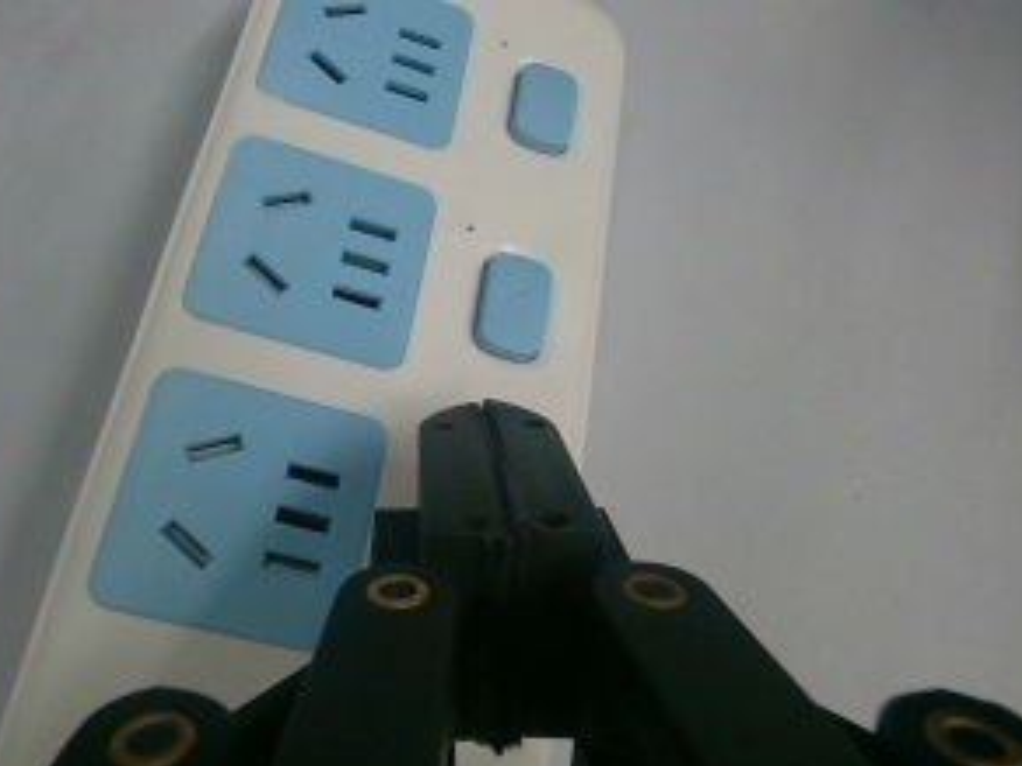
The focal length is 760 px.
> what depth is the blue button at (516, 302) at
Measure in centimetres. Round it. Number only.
12
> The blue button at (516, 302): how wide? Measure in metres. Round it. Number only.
0.01
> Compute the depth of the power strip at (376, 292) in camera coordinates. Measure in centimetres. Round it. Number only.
12
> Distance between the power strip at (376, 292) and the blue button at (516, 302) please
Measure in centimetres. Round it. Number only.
2
